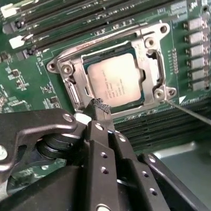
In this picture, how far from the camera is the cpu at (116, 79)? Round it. 18 cm
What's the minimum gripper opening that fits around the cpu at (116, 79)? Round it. 4 cm
